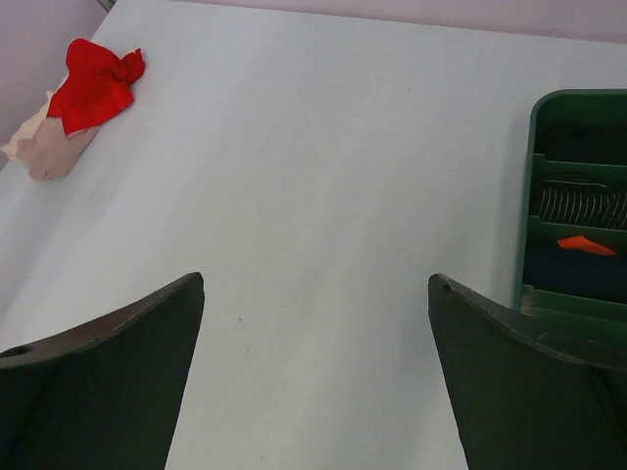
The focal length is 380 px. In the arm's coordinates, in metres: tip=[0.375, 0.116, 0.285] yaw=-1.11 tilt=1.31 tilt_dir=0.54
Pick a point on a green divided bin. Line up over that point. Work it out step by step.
Green divided bin: pixel (598, 320)
Going straight down, the gripper lands at: (394, 356)
Error right in the picture ≈ 0.165 m
Error up in the picture ≈ 0.015 m
Picture right, in the arm's axes = (cos(yaw), sin(yaw)) = (cos(-1.11), sin(-1.11)) = (0.445, -0.896)
Picture up, in the arm's axes = (-sin(yaw), cos(yaw)) = (0.896, 0.445)
Move = error right · picture right + error up · picture up = 0.165 · (0.445, -0.896) + 0.015 · (0.896, 0.445) = (0.087, -0.141) m
Target = tip + move = (0.375, 0.116) + (0.087, -0.141) = (0.462, -0.025) m
Distance to move = √(0.087² + (-0.141)²) = 0.166 m
Already lined up (within 0.02 m)? 0.166 ≥ 0.02, so no
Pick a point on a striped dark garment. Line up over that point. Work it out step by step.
Striped dark garment: pixel (569, 200)
Going straight down, the gripper lands at: (394, 356)
Error right in the picture ≈ 0.168 m
Error up in the picture ≈ 0.119 m
Picture right, in the arm's axes = (cos(yaw), sin(yaw)) = (cos(-1.11), sin(-1.11)) = (0.445, -0.896)
Picture up, in the arm's axes = (-sin(yaw), cos(yaw)) = (0.896, 0.445)
Move = error right · picture right + error up · picture up = 0.168 · (0.445, -0.896) + 0.119 · (0.896, 0.445) = (0.181, -0.098) m
Target = tip + move = (0.375, 0.116) + (0.181, -0.098) = (0.556, 0.018) m
Distance to move = √(0.181² + (-0.098)²) = 0.206 m
Already lined up (within 0.02 m)? 0.206 ≥ 0.02, so no
